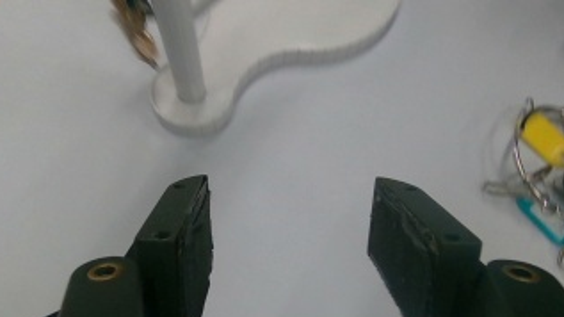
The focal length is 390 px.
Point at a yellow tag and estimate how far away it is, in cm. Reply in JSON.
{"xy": [548, 141], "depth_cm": 28.4}
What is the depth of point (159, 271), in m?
0.078
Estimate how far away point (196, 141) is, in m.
0.273
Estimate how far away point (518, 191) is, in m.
0.275
